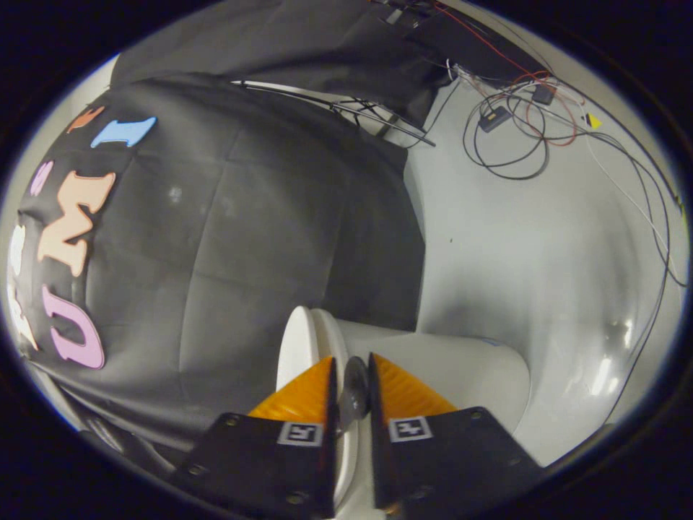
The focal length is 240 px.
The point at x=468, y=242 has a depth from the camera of 47 cm.
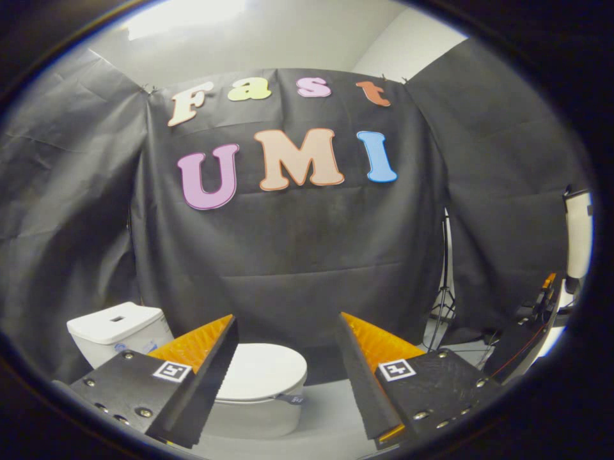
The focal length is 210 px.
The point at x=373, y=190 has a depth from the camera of 89 cm.
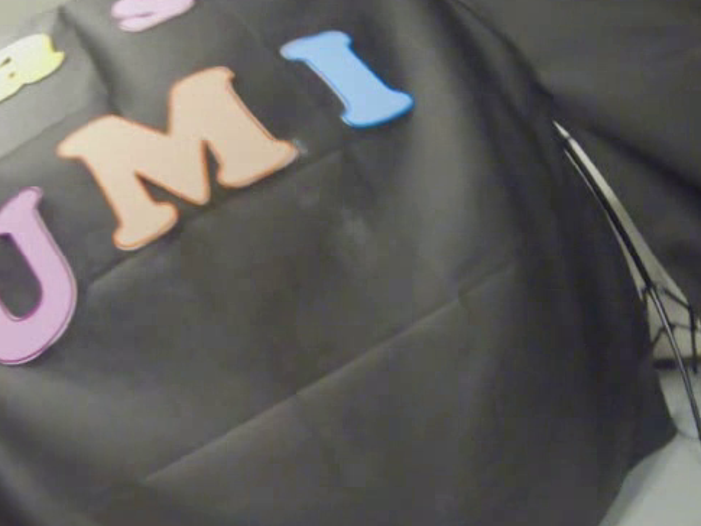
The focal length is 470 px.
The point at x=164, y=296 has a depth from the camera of 75 cm.
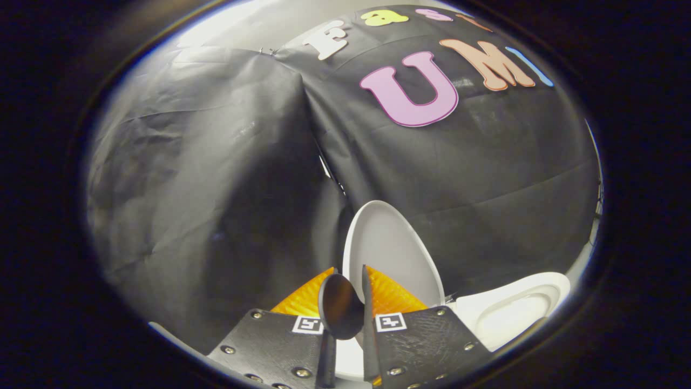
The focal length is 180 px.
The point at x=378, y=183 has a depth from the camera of 66 cm.
